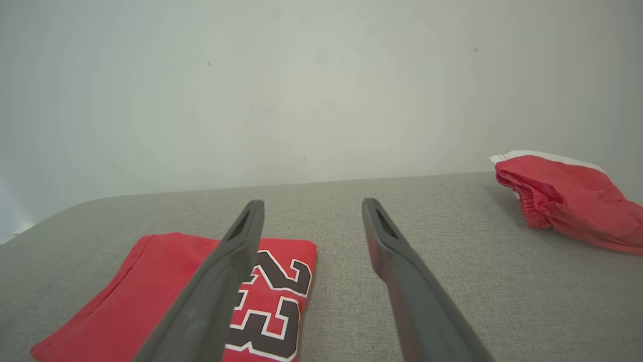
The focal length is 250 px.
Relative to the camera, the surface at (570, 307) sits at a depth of 194 mm.
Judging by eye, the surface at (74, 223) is 450 mm from the camera.
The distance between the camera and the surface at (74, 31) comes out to 571 mm.
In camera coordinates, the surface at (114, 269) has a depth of 302 mm.
